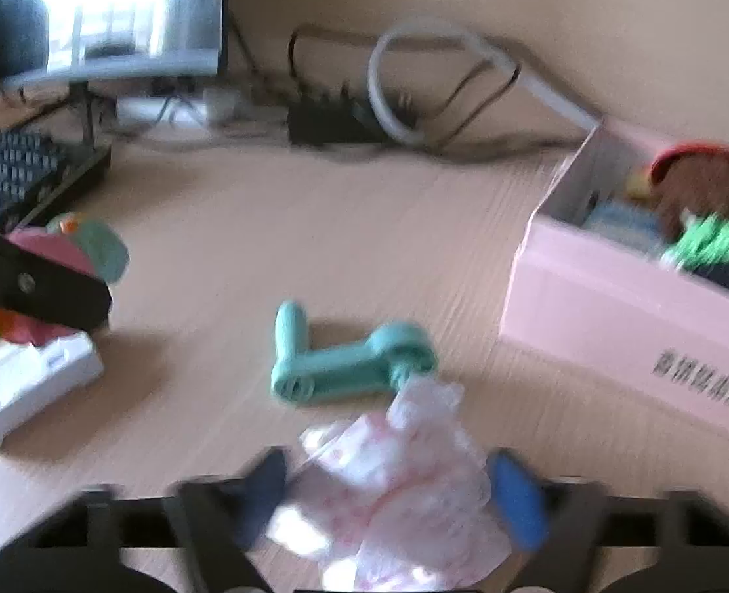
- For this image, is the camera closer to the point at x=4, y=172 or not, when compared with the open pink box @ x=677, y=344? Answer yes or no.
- No
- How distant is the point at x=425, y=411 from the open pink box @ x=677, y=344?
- 12.4 centimeters
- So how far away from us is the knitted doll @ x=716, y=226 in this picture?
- 18.3 centimeters
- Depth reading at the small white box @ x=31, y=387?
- 18.9 centimeters
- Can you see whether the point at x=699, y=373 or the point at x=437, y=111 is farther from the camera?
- The point at x=437, y=111
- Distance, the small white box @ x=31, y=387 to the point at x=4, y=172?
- 29.0 centimeters
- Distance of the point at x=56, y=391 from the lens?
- 20.2 centimeters
